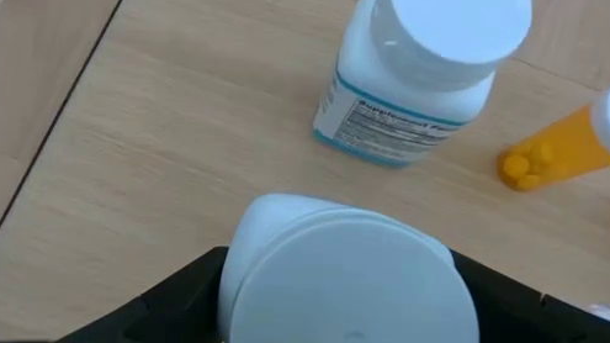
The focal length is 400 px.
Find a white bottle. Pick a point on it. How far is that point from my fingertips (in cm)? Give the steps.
Where the fingertips would meet: pixel (324, 260), depth ≈ 10.9 cm
White bottle: pixel (438, 25), depth ≈ 10.0 cm
Ahead = object depth - fingertip depth = 10.0 - 10.9 = -0.9 cm
Right of the fingertips ≈ 2.8 cm
Down from the fingertips ≈ -6.1 cm
Distance = sqrt(ahead^2 + right^2 + down^2) = sqrt((-0.9)^2 + 2.8^2 + (-6.1)^2) = 6.8 cm
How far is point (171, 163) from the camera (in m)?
0.17
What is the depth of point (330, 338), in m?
0.06
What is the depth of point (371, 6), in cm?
12.1
